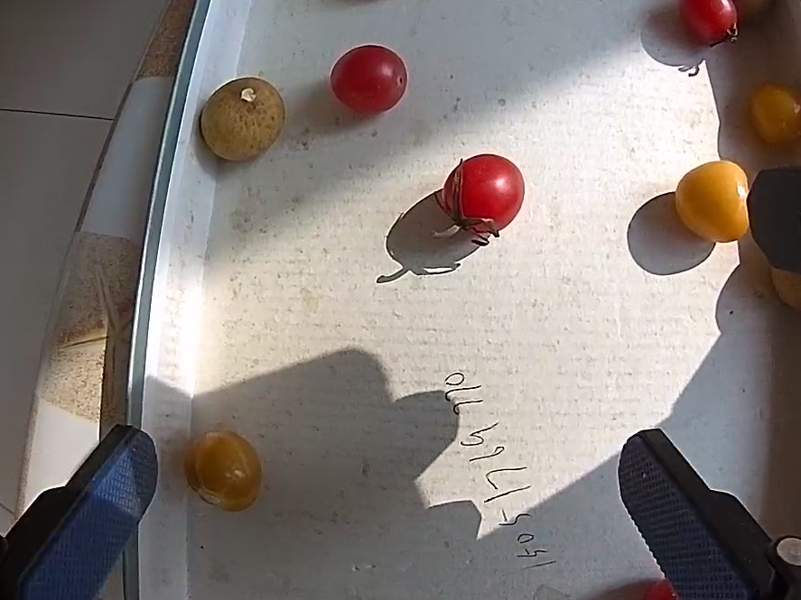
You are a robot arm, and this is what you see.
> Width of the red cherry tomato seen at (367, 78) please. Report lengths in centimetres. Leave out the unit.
2.3
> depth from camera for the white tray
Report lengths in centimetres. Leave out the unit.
14.7
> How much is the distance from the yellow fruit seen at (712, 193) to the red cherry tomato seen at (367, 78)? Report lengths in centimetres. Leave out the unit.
10.8
